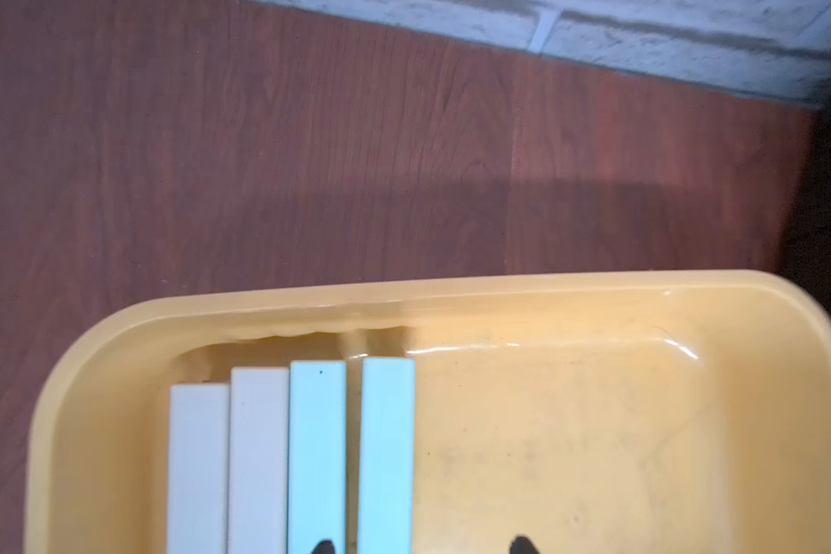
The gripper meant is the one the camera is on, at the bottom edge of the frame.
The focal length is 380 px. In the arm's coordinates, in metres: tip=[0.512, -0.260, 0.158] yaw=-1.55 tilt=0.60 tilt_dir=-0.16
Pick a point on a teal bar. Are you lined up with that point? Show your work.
Teal bar: pixel (388, 403)
Spot straight below the gripper: (408, 463)
Gap right in the image ≈ -0.009 m
Gap up in the image ≈ 0.026 m
Image right, in the arm's axes = (cos(yaw), sin(yaw)) = (cos(-1.55), sin(-1.55)) = (0.021, -1.000)
Image up, in the arm's axes = (-sin(yaw), cos(yaw)) = (1.000, 0.021)
Move = gap right × image right + gap up × image up = -0.009 × (0.021, -1.000) + 0.026 × (1.000, 0.021) = (0.026, 0.010) m
Target = tip + move = (0.512, -0.260) + (0.026, 0.010) = (0.538, -0.250) m
Length of the move = √(0.026² + 0.010²) = 0.028 m
Lined up (within 0.02 m)? 0.028 ≥ 0.02, so no
